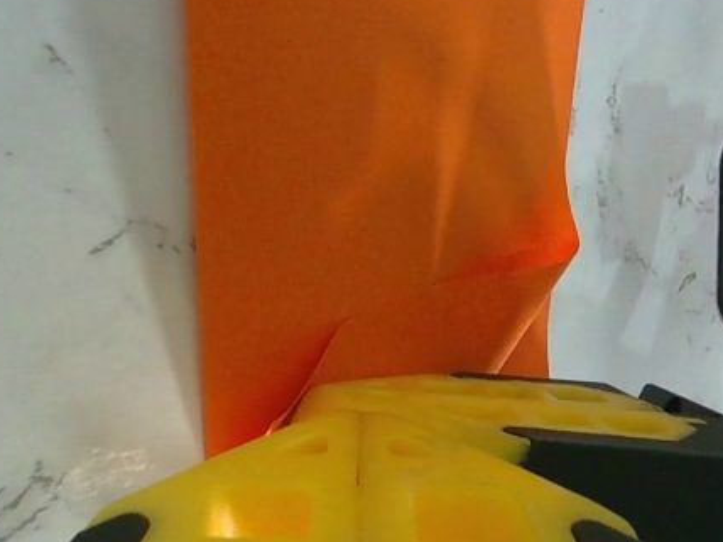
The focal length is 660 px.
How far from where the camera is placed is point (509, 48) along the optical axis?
0.13 m

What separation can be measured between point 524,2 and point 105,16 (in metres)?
0.08

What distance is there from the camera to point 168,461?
0.326 ft

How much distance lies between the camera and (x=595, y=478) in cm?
8.9

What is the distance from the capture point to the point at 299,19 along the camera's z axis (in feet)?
0.30

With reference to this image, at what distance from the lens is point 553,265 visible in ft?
0.53

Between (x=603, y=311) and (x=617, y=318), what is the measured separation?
0.01 metres

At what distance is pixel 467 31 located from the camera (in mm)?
117

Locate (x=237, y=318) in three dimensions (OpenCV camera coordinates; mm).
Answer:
(-19, 7, 100)

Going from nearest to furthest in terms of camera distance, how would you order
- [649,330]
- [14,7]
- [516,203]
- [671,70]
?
[14,7]
[516,203]
[671,70]
[649,330]

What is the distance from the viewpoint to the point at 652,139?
0.609 ft

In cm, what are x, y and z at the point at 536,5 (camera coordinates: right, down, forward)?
(3.5, -5.3, 12.9)

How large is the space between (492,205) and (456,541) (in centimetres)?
7.9

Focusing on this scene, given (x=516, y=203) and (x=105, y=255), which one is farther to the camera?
(x=516, y=203)

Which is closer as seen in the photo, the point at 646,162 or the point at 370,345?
the point at 370,345

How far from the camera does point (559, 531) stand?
2.44 inches

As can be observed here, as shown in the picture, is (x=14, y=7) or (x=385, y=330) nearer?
(x=14, y=7)

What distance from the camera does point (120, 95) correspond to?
0.08 m

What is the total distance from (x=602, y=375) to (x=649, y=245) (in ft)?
0.14

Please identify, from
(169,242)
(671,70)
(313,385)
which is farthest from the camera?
(671,70)

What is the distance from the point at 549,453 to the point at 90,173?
6.9 cm

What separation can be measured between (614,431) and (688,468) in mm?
15

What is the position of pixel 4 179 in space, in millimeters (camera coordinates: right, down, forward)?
(-39, -10, 72)
